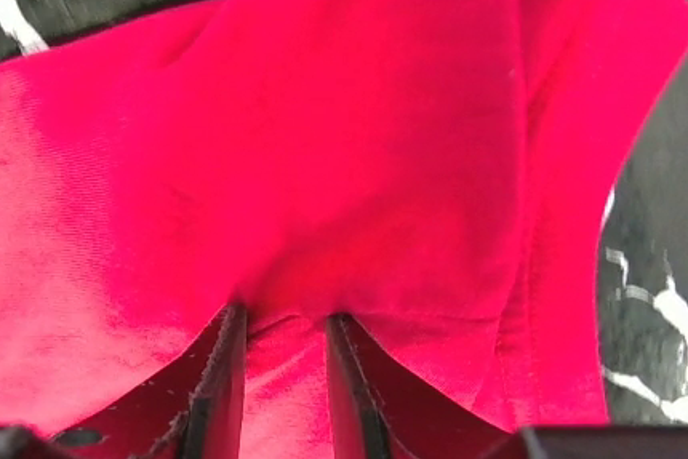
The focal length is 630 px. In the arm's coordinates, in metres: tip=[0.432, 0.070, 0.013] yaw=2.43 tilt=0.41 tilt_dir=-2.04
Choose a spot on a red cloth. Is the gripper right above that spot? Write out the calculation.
Red cloth: pixel (383, 135)
Spot straight below the gripper: (283, 320)
Error right in the image ≈ 0.020 m
Error up in the image ≈ 0.047 m
Image right, in the arm's axes = (cos(yaw), sin(yaw)) = (cos(2.43), sin(2.43)) = (-0.757, 0.653)
Image up, in the arm's axes = (-sin(yaw), cos(yaw)) = (-0.653, -0.757)
Move = error right × image right + error up × image up = 0.020 × (-0.757, 0.653) + 0.047 × (-0.653, -0.757) = (-0.046, -0.023) m
Target = tip + move = (0.432, 0.070) + (-0.046, -0.023) = (0.386, 0.047) m
Length of the move = √((-0.046)² + (-0.023)²) = 0.051 m
Lined up (within 0.02 m)? 0.051 ≥ 0.02, so no
